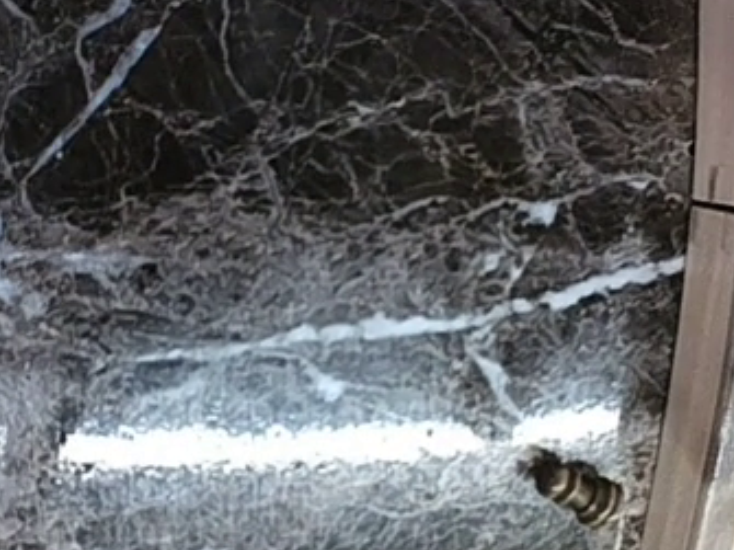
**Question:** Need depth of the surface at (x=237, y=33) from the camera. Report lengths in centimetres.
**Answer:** 16.2 centimetres

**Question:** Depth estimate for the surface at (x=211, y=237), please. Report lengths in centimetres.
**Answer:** 17.0 centimetres

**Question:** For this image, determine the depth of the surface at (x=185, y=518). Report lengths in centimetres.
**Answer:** 18.2 centimetres

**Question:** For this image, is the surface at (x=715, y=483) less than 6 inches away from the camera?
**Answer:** no

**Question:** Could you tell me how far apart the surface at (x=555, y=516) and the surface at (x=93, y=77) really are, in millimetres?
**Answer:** 177 millimetres

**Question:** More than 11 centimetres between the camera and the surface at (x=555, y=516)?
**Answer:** yes

